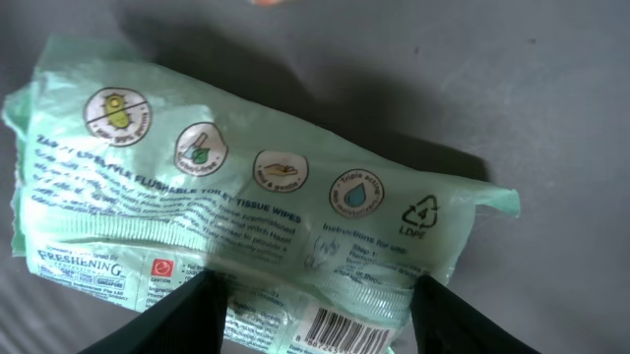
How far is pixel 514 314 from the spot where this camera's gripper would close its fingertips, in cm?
7.1

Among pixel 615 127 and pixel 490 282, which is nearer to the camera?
pixel 615 127

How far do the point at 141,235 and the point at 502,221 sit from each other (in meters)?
0.11

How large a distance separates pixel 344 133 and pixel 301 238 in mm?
32

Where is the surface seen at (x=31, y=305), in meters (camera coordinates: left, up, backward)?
(0.118, -0.053, -0.131)

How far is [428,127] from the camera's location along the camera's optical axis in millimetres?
89

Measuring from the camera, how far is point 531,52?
8.0 cm

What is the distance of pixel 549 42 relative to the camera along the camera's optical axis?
0.08m

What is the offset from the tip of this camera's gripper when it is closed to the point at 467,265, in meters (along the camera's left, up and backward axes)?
(-0.050, 0.005, -0.008)

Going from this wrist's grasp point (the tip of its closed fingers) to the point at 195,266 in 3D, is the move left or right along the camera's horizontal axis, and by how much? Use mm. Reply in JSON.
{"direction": "left", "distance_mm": 33}

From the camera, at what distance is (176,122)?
0.266 feet

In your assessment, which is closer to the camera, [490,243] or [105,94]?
[105,94]

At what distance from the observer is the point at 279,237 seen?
0.09 m

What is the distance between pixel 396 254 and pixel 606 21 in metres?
0.08

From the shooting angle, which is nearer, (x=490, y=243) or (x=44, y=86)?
(x=44, y=86)

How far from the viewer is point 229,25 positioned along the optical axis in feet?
0.28

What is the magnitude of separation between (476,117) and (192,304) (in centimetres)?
8.8

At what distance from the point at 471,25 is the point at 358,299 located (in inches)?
3.07

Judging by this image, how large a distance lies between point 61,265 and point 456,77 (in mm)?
122

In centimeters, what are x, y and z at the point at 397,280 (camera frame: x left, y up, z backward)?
(-2.2, -2.8, -8.8)

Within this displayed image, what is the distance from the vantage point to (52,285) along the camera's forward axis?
0.414 ft

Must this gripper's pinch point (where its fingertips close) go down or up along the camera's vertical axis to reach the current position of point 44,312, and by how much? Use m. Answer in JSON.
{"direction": "down", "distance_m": 0.022}

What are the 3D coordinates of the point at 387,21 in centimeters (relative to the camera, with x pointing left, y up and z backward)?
(-1.8, 4.0, -8.1)

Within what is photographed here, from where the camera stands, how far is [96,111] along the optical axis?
79 mm

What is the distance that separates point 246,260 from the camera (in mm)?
87
